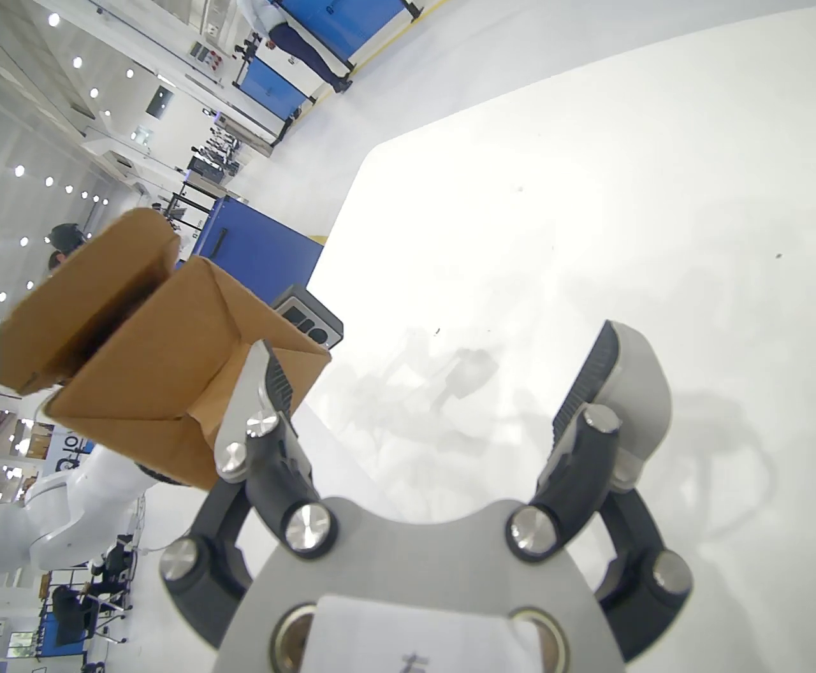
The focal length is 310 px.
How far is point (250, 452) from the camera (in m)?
0.076
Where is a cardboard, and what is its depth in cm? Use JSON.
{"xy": [154, 386], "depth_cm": 12.0}
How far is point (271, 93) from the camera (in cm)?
438.2
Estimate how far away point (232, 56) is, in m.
4.135
